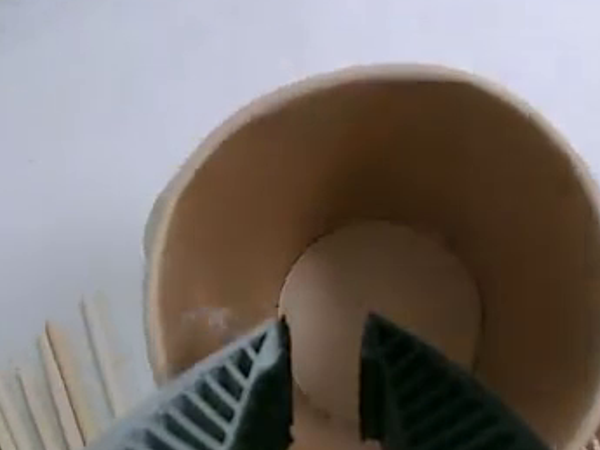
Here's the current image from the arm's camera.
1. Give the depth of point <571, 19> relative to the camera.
31.2 centimetres
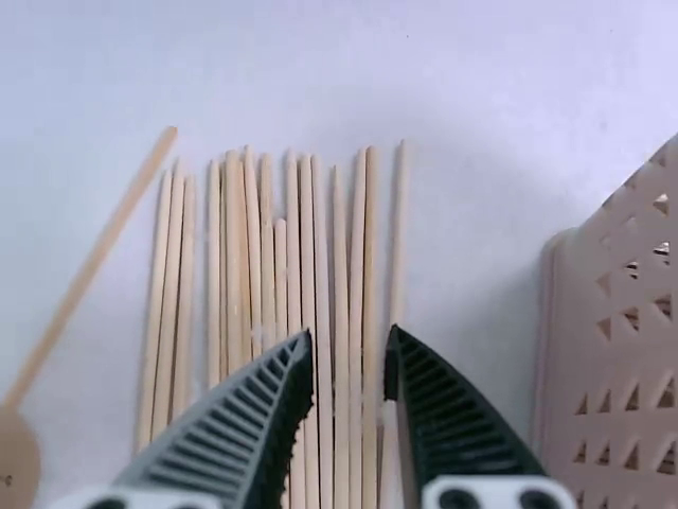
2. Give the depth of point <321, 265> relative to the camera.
21.7 centimetres
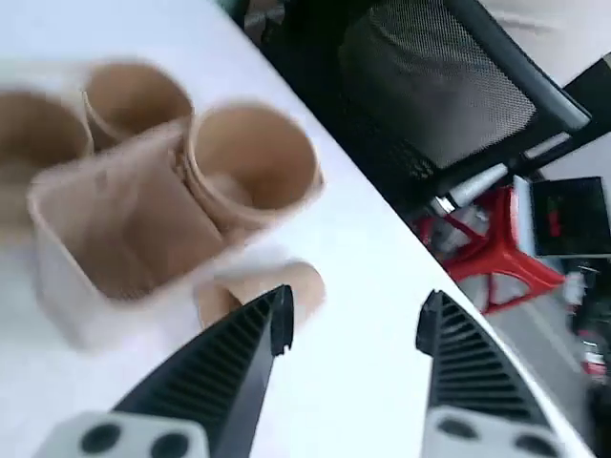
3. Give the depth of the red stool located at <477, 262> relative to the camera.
115.3 centimetres
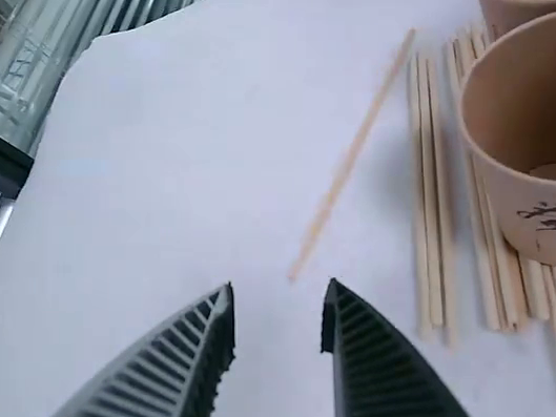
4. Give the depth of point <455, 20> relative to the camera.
31.8 centimetres
